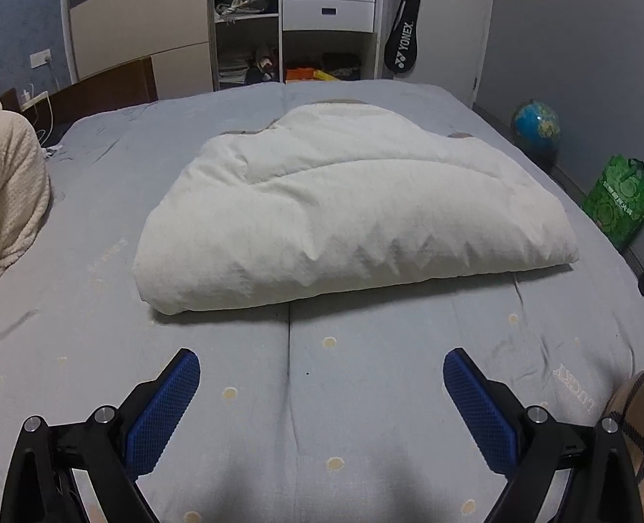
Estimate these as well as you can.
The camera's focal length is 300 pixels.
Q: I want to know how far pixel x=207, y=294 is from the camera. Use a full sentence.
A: From the look of it, pixel x=207, y=294 is 255 mm from the camera.
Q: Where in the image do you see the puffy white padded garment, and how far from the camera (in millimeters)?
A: x=347, y=208, 257 mm
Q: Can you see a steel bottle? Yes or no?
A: no
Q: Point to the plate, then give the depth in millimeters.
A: I don't see the plate anywhere in the frame.
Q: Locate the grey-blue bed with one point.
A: x=371, y=412
